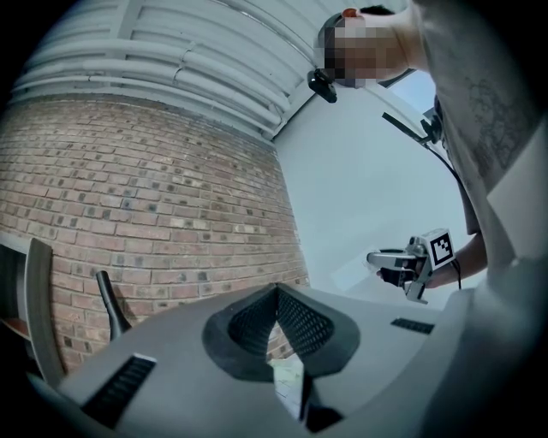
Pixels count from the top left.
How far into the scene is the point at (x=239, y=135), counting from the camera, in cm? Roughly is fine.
The point at (x=239, y=135) sits about 108 cm away.

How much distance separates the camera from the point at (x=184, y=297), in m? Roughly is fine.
The depth is 0.41 m.

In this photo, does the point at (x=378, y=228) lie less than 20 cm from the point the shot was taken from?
nope

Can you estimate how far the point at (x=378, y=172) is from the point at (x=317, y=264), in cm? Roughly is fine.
I get 72 cm.

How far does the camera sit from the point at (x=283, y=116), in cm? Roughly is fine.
I'd estimate 111 cm.

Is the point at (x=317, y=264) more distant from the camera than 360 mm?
yep

